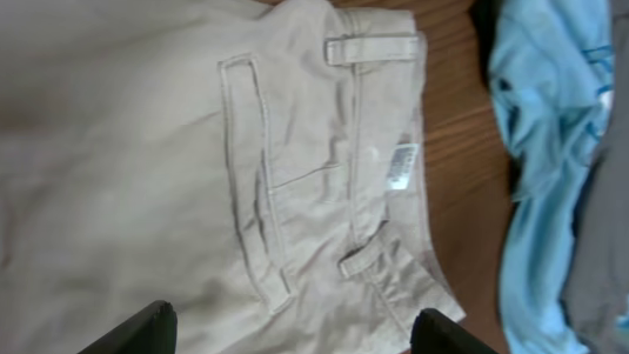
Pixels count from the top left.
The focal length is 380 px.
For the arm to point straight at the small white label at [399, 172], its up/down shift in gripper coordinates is 37mm down.
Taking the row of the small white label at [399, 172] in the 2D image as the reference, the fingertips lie below it.
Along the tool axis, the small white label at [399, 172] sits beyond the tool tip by 176mm.
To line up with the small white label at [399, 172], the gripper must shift right.
